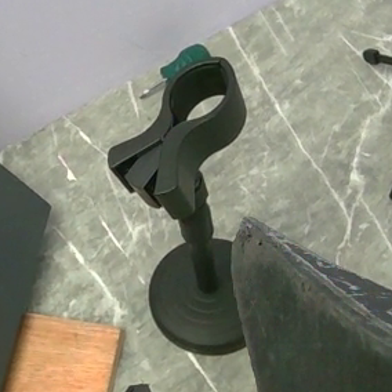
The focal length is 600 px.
Question: Which is nearer to the camera, would you say: the spot at pixel <87, 212> or the spot at pixel <321, 369>?
a) the spot at pixel <321, 369> b) the spot at pixel <87, 212>
Answer: a

Question: Tell me the distance from the camera to the spot at pixel <21, 21>.
a) 1106 mm b) 599 mm c) 2042 mm d) 324 mm
Answer: b

Question: Depth of the spot at pixel <34, 147> from the viewer?
a) 418 mm b) 1132 mm c) 688 mm d) 1863 mm
Answer: c

Question: For my depth test, please say which of the spot at pixel <206, 54> and the spot at pixel <148, 151> is the farther object.
a) the spot at pixel <148, 151> b) the spot at pixel <206, 54>
Answer: b

